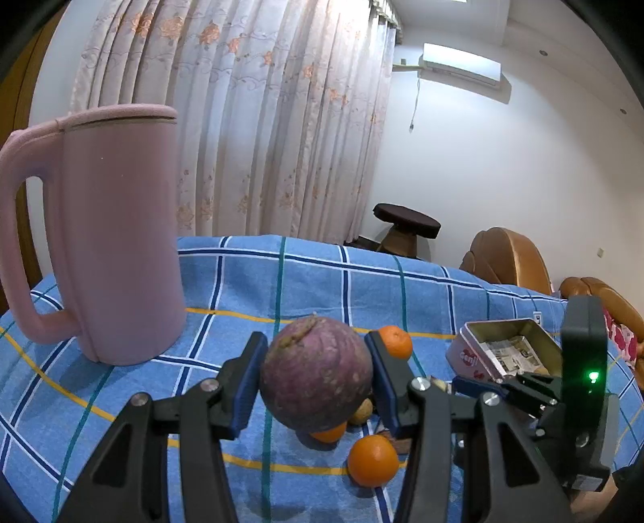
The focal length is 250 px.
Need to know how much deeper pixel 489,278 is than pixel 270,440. 119.1 cm
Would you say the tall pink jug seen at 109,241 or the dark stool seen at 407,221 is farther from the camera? the dark stool
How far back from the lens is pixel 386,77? 170.2 cm
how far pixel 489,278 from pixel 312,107 152.7 cm
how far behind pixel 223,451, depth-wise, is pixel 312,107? 102.0 cm
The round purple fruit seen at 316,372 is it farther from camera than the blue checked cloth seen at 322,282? nope
